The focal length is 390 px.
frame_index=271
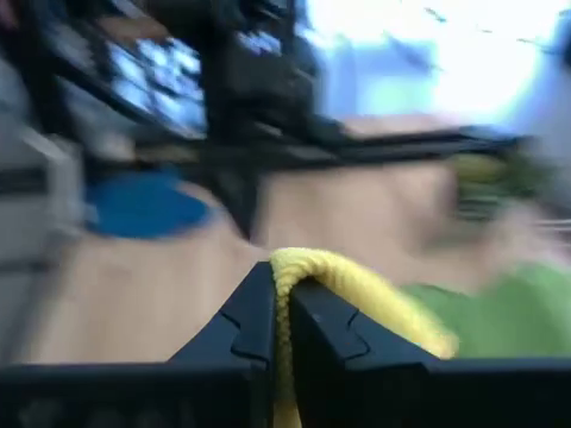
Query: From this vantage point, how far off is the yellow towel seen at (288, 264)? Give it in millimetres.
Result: 96 mm
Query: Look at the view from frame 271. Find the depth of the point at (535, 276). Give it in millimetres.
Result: 400 mm
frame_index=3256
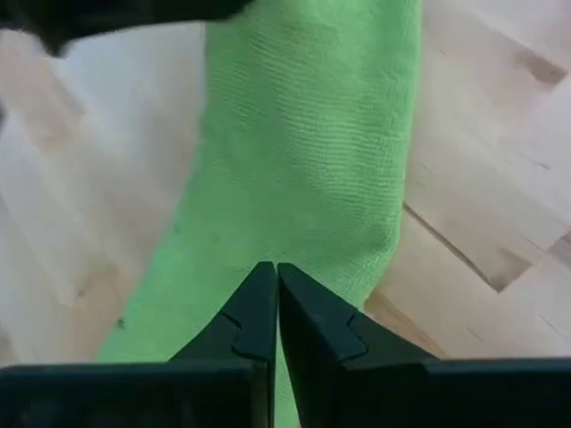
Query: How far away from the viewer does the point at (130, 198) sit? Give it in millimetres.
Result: 223 mm
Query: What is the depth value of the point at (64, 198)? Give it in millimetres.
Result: 236 mm
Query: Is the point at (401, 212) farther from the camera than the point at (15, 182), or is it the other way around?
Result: the point at (15, 182)
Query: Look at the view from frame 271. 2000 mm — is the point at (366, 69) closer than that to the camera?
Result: nope
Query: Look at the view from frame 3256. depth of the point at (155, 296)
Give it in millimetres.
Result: 207 mm
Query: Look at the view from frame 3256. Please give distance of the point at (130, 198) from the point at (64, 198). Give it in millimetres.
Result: 51 mm
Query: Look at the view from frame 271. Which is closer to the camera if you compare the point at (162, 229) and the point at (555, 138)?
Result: the point at (162, 229)
